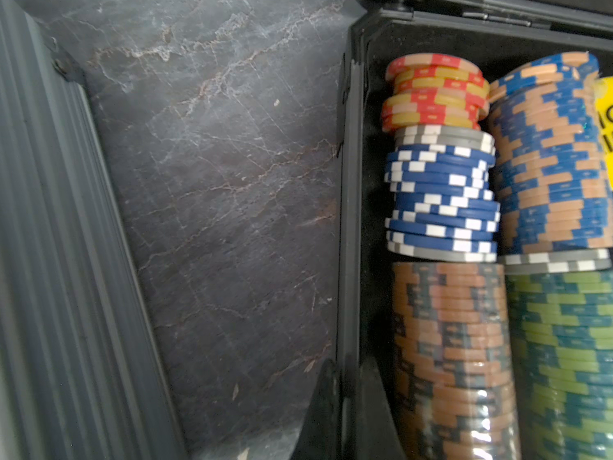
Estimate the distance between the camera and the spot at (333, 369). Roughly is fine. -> ~9 cm
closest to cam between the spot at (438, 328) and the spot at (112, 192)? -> the spot at (438, 328)
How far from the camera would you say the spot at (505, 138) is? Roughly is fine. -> ~10 cm
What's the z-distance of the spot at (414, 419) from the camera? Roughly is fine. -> ~8 cm
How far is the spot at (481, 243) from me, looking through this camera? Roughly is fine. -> ~8 cm
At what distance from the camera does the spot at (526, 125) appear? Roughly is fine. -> ~9 cm
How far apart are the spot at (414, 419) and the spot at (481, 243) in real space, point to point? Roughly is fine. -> ~6 cm
